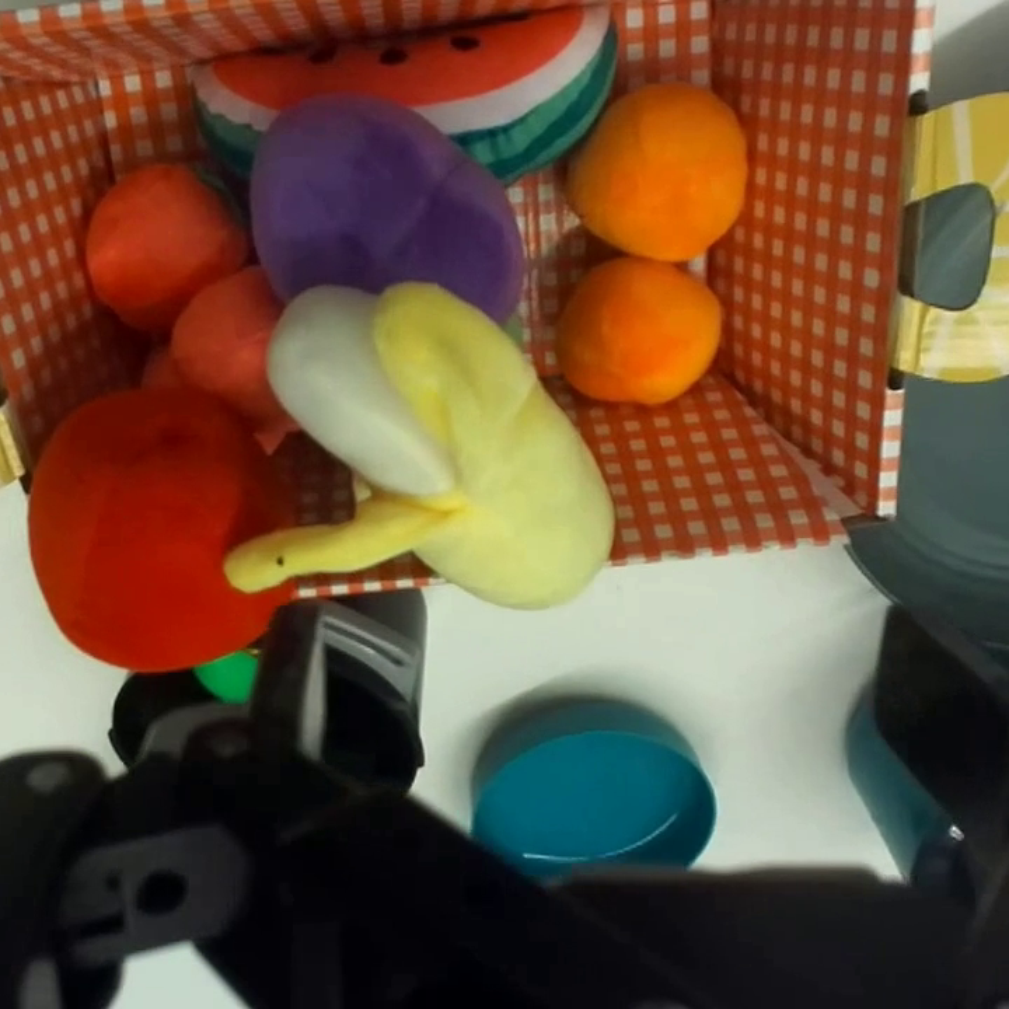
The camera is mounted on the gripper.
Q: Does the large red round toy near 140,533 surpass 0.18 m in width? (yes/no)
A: No
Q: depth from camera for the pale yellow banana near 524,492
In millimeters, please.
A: The pale yellow banana near 524,492 sits about 260 mm away.
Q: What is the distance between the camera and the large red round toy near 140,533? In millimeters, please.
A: That's 265 mm.
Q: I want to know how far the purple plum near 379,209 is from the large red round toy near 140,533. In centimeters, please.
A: It's about 10.3 cm.
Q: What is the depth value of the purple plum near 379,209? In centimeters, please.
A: Depth: 26.0 cm.
